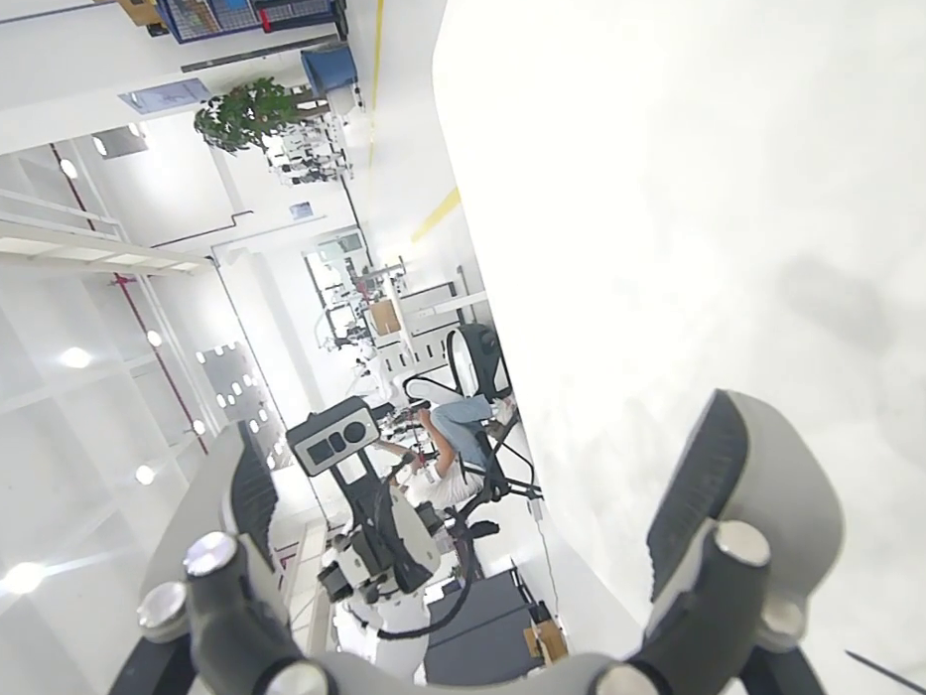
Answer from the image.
[INFO] the green leafy plant at column 253, row 110 maximum length: 1.13 meters
[INFO] depth of the green leafy plant at column 253, row 110: 4.84 meters
